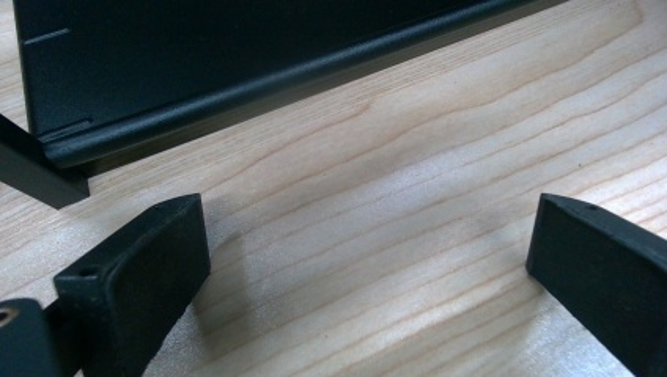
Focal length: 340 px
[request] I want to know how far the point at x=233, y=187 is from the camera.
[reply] approximately 11.4 centimetres
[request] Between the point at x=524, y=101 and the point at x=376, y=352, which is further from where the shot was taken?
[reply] the point at x=524, y=101
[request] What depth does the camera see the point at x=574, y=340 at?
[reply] approximately 9.3 centimetres
